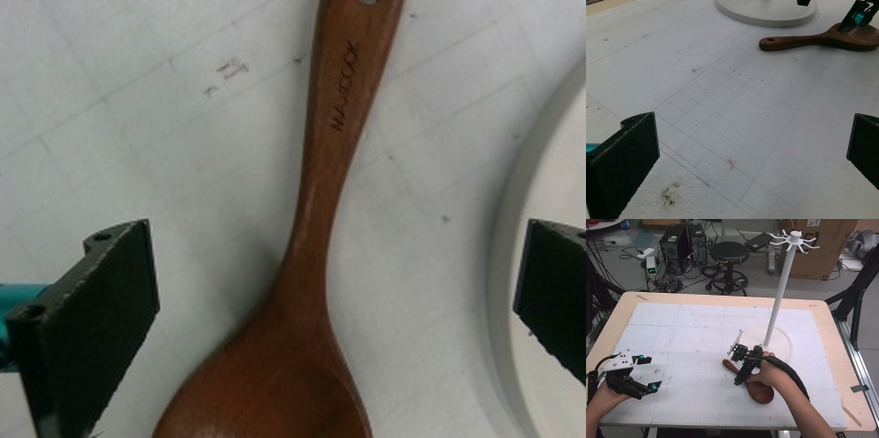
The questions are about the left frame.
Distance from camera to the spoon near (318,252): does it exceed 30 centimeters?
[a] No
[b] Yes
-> [a]
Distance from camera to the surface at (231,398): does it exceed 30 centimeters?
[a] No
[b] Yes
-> [a]
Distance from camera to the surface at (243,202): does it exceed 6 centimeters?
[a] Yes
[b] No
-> [a]
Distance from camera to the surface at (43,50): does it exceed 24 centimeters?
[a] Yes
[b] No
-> [b]
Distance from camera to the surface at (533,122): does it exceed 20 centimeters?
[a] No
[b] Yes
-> [a]
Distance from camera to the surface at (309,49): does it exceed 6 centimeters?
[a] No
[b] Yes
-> [b]
